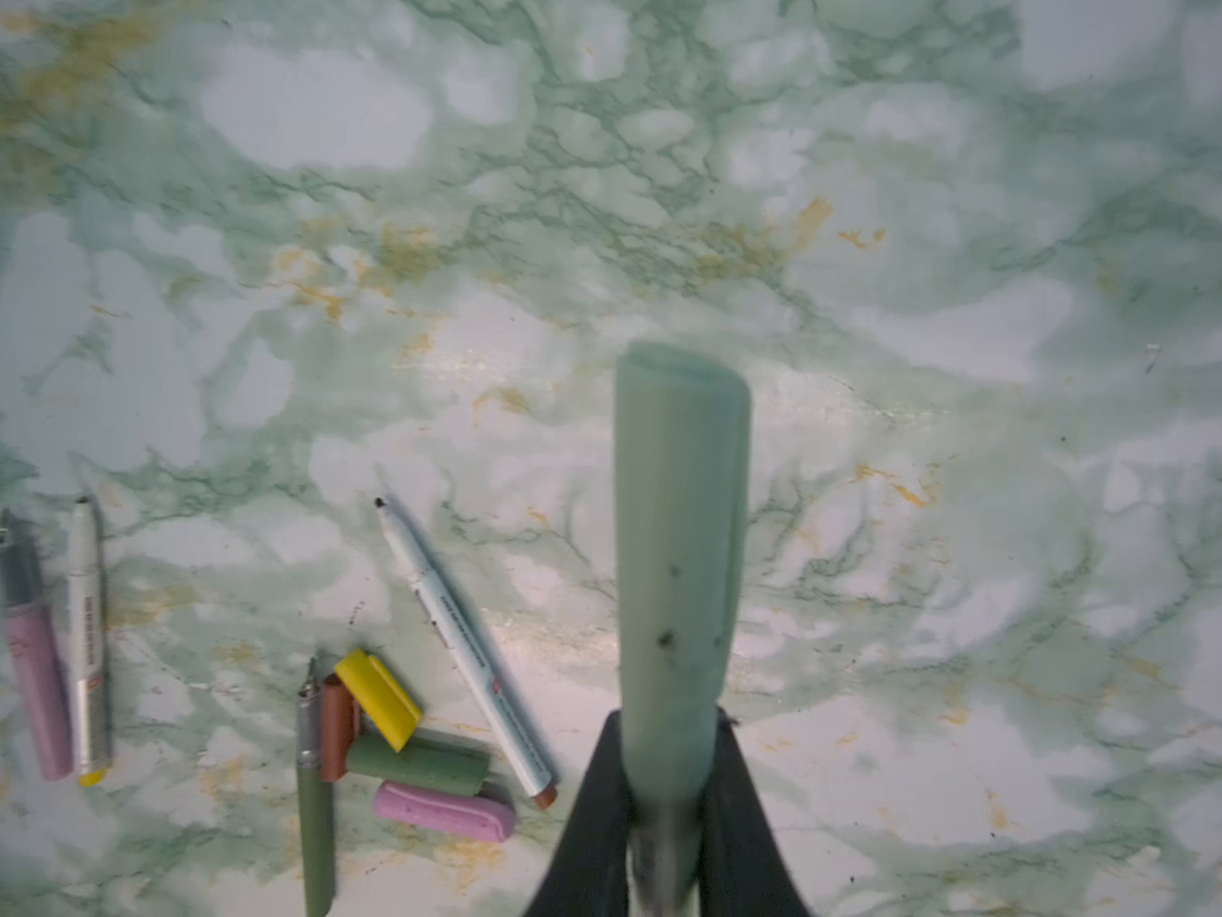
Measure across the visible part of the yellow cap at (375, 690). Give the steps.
Physical span ≈ 3.9 cm
Opposite edges: (347, 655), (411, 735)
Apparent span = sqrt((411 - 347)^2 + (735 - 655)^2) = 102 px
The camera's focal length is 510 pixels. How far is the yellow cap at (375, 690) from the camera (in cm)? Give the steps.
Distance from the camera = focal length * physical span / apparent span = 510 * 3.9 / 102 = 19.5 cm
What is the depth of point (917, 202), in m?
0.157
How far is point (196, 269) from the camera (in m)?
0.192
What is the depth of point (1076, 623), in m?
0.172
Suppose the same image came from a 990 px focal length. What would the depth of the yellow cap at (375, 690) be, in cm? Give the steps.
Distance from the camera = focal length * physical span / apparent span = 990 * 3.9 / 102 = 37.9 cm
